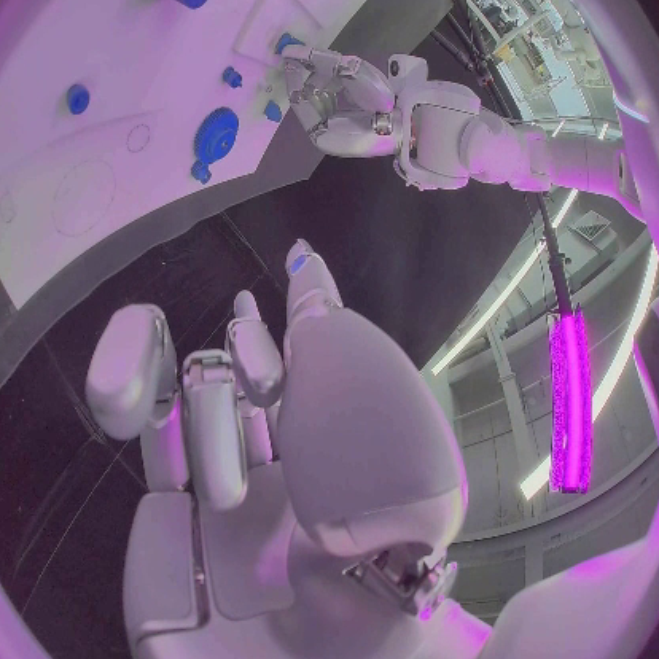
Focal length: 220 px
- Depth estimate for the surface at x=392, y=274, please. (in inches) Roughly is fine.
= 43
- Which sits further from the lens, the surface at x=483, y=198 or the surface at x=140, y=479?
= surface at x=483, y=198
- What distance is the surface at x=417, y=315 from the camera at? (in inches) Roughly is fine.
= 47
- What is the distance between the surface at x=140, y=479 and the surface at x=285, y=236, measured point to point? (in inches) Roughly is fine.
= 39
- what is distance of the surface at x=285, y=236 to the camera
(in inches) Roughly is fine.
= 39
